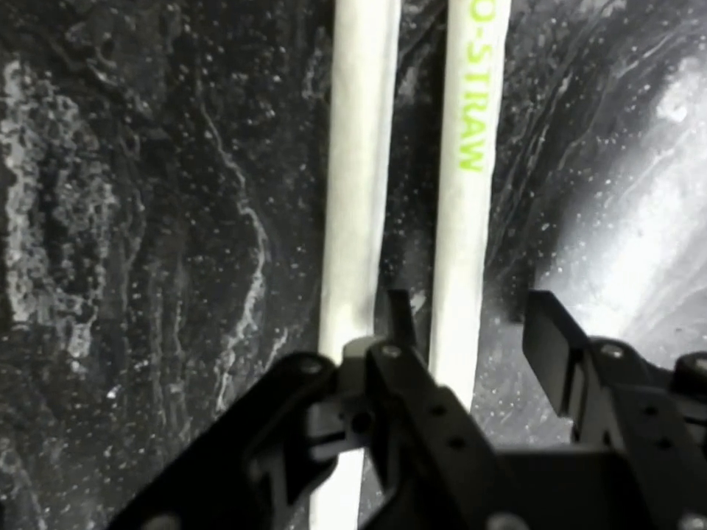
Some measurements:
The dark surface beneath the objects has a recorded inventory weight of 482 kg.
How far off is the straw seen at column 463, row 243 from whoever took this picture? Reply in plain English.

15.9cm or so.

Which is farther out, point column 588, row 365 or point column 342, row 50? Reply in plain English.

point column 342, row 50

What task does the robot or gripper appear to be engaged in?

Picking up a straw

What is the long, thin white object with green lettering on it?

It is a straw in a white paper wrapper.

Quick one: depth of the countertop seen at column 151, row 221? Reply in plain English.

It's 17.5cm away.

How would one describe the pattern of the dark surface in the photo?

Marbled, with pale veins and speckles

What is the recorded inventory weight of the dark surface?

482 kg

